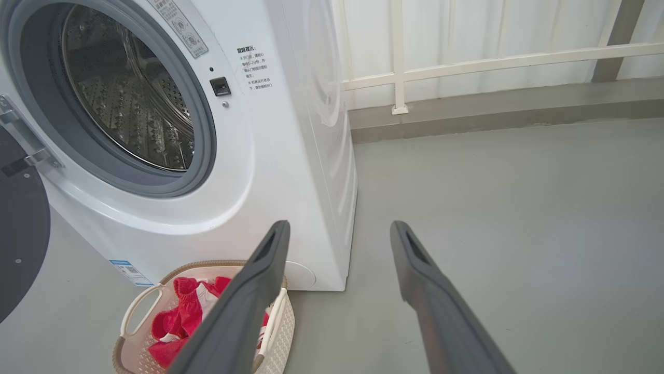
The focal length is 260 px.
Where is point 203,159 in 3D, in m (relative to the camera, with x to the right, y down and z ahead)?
(-0.200, -0.040, 0.402)

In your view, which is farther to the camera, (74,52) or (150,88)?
(150,88)

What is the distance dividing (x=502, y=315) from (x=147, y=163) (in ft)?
2.47

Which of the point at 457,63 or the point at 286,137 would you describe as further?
the point at 457,63

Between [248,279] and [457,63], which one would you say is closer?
[248,279]

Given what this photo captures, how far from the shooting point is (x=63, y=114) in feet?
1.39

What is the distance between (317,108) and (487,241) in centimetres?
50.4

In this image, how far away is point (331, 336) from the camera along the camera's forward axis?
1.617 feet

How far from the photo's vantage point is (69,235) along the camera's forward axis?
3.207ft

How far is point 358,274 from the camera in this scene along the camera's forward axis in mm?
597

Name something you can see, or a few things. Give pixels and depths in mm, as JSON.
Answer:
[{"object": "low grey-brown kerb", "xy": [508, 111], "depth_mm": 989}, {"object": "white wall", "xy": [460, 25], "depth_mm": 1011}]

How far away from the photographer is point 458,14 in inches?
39.06

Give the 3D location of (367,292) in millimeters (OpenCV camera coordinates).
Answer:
(81, 231, 554)

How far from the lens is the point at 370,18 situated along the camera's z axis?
1024 mm

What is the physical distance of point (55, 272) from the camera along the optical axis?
0.83m

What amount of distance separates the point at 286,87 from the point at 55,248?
4.026 feet

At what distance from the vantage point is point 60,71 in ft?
1.34

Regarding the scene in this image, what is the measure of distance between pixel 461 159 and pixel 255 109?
794 millimetres
